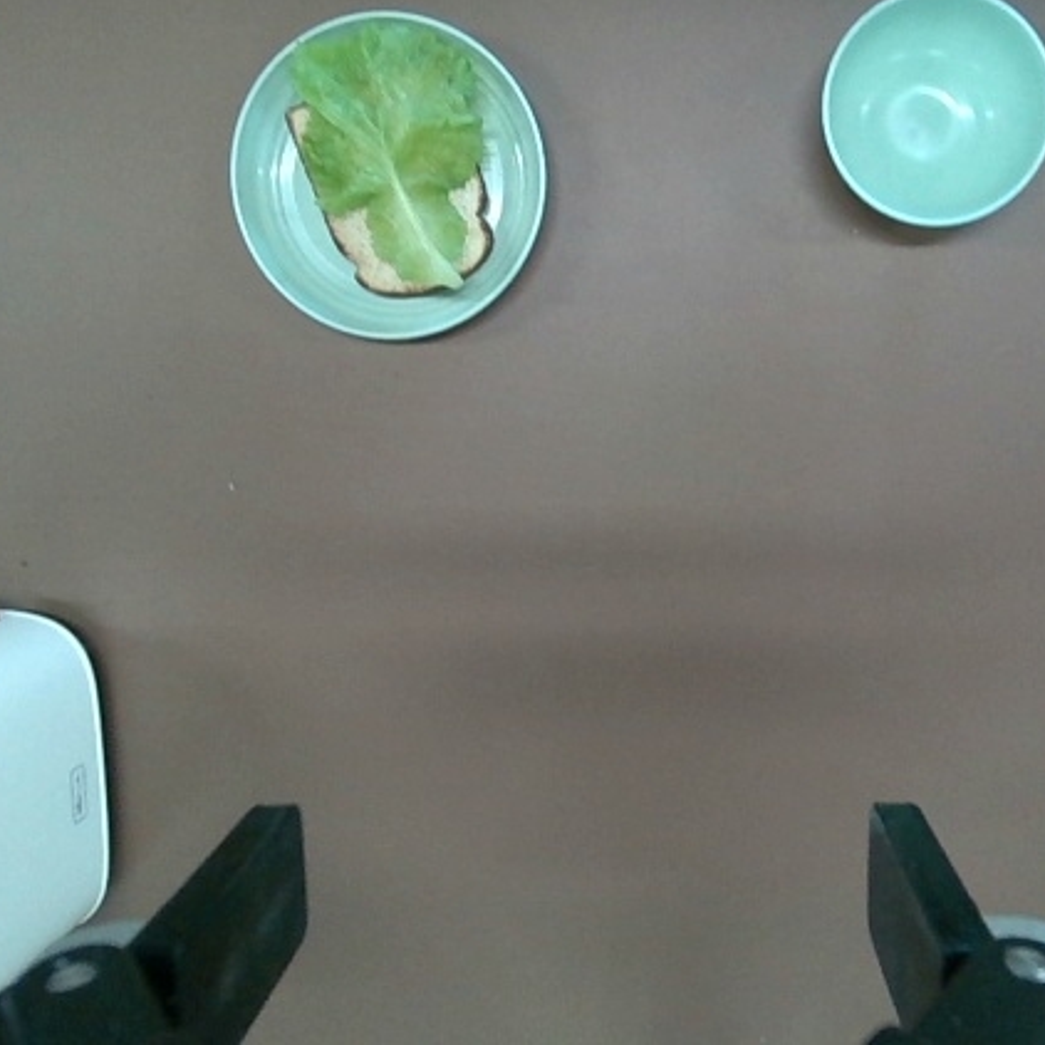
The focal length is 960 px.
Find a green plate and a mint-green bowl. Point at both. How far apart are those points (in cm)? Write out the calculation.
Green plate: pixel (290, 246), depth: about 61.3 cm
Mint-green bowl: pixel (942, 92), depth: about 58.6 cm
Gap in the image plane: about 41.9 cm
Depth gap = 61.3 - 58.6 = 2.7 cm
Straight-line distance = sqrt(gap in the image plane^2 + depth gap^2) = sqrt(41.9^2 + 2.7^2) = 42.0 cm
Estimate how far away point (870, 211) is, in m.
0.61
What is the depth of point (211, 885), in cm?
12.4
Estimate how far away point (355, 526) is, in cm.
64.9
